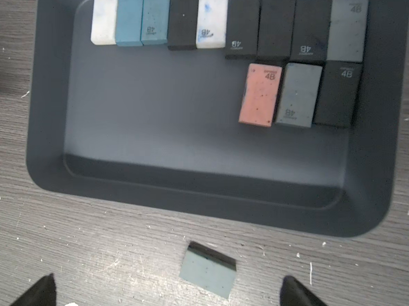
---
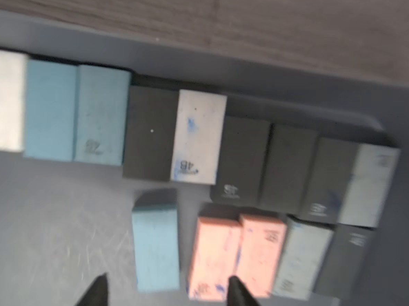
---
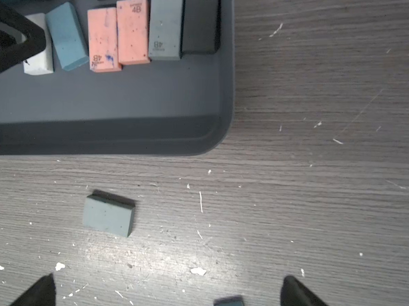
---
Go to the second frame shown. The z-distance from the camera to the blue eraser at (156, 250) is 12.7cm.
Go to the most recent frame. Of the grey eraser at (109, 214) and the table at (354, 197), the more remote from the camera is the grey eraser.
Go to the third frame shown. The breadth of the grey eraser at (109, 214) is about 2.8cm.
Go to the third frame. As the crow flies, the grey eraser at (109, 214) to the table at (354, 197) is 19.4cm.
